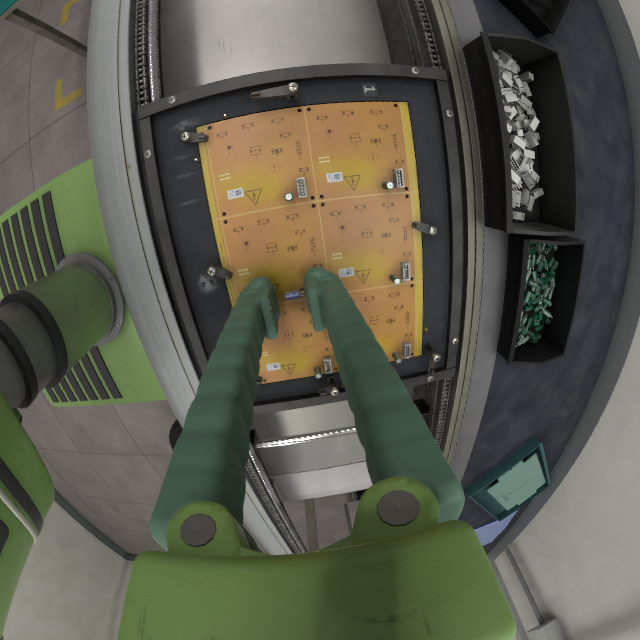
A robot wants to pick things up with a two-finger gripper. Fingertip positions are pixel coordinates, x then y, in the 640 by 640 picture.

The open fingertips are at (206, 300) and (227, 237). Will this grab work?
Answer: Yes

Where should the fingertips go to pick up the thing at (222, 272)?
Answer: [[199, 273], [241, 267]]

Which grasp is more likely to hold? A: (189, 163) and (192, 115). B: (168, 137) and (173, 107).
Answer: A

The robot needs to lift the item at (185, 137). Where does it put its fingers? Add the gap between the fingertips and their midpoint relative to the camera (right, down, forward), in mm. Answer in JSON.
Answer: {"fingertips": [[169, 126], [223, 153]], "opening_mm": 54, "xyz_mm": [-95, -138, 179]}

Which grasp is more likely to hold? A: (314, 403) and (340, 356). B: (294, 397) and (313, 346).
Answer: A

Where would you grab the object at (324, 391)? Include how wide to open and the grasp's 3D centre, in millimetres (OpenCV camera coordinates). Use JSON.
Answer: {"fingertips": [[320, 366], [334, 396]], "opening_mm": 40, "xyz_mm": [8, 59, 273]}

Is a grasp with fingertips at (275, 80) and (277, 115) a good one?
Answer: Yes

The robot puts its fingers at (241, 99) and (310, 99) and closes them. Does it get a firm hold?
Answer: Yes

